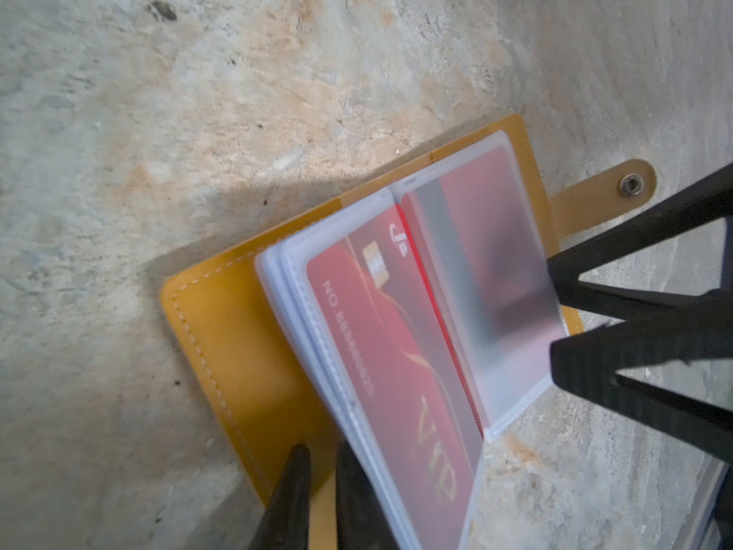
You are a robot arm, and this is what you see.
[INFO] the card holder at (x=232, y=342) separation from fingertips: 4.0 centimetres.
